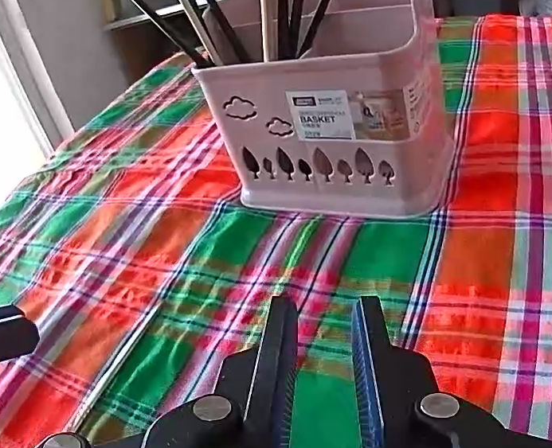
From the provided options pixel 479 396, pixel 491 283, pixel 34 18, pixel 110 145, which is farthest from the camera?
pixel 34 18

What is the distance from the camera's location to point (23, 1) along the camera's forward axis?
119.7cm

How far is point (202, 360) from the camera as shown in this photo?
10.13 inches

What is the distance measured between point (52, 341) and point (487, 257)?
0.914ft

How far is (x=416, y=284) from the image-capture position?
10.02 inches

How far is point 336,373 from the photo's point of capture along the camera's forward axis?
0.746ft

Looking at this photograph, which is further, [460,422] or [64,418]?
[64,418]

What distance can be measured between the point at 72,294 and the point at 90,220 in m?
0.093

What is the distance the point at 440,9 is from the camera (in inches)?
54.20

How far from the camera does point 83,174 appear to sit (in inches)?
19.02

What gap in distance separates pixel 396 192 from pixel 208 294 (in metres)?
0.132

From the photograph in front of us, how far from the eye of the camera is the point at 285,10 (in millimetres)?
252

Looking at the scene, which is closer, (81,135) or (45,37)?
(81,135)

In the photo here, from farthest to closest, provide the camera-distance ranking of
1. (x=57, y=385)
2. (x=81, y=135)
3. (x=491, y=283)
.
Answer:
1. (x=81, y=135)
2. (x=57, y=385)
3. (x=491, y=283)

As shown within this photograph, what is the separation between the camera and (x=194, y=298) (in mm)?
299

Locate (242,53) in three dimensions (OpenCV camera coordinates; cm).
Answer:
(-2.5, -11.8, 32.7)

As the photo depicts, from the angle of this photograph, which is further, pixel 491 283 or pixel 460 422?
pixel 491 283

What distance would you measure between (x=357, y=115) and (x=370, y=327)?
0.186 metres

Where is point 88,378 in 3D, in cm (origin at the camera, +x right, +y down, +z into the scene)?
(-11.3, 9.3, 26.8)

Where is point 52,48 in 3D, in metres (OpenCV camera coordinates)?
(-0.694, -0.519, 1.323)

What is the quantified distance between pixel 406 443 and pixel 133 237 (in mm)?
321

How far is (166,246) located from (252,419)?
28.0 centimetres

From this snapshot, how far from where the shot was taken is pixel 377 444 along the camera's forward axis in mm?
74
